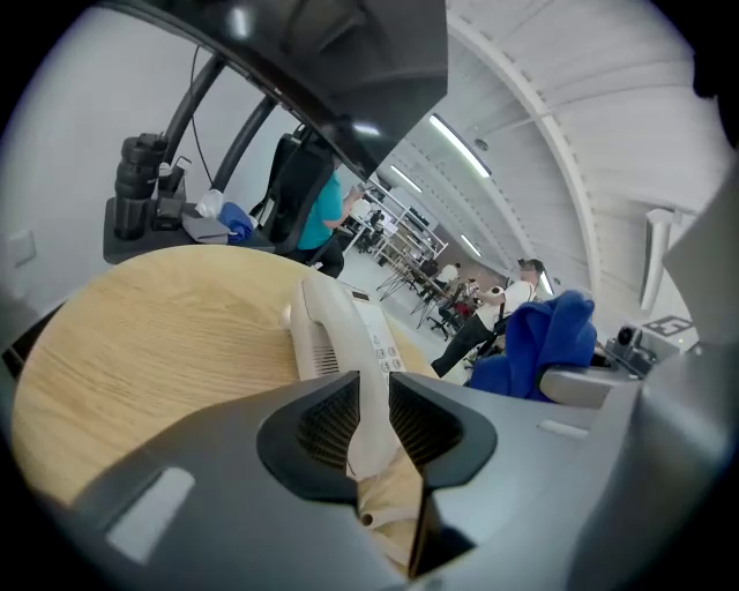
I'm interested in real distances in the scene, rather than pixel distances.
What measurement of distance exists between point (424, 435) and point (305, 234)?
1076 millimetres

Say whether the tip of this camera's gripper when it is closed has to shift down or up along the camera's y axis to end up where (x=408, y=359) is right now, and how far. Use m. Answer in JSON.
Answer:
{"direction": "down", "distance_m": 0.095}

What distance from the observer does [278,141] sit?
758 mm

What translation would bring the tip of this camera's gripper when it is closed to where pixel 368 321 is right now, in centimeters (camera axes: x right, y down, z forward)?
(-1.2, -0.7, 13.7)

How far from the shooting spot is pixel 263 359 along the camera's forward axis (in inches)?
6.18

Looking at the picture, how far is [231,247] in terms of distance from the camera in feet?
0.800

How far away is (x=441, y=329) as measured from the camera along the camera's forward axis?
3.391 m

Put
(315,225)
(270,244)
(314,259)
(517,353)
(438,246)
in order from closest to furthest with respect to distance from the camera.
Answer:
(517,353) < (270,244) < (315,225) < (314,259) < (438,246)

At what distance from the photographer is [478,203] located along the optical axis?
3.382 m

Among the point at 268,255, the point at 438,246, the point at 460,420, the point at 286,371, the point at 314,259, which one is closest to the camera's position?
the point at 460,420

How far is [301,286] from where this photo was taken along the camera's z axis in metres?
0.188

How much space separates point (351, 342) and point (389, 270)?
4270mm

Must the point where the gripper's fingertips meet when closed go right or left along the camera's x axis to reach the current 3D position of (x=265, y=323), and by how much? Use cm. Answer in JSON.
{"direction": "left", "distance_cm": 13.9}

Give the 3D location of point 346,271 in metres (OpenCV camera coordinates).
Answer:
(-0.381, -0.271, 2.658)

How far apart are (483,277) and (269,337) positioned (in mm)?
4974

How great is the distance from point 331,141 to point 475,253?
4.665 m

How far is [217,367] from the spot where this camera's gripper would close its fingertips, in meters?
0.146

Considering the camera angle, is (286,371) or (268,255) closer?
(286,371)

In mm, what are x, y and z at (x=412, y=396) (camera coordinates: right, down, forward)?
(21, 56, 80)

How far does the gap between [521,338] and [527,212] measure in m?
3.679

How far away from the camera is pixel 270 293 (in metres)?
0.238

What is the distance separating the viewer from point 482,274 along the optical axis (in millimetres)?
4127

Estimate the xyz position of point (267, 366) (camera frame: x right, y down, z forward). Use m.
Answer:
(-0.107, 0.079, 0.154)

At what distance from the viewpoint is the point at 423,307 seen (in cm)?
378.3

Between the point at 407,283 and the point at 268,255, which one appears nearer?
the point at 268,255

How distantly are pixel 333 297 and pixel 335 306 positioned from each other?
0.040 ft
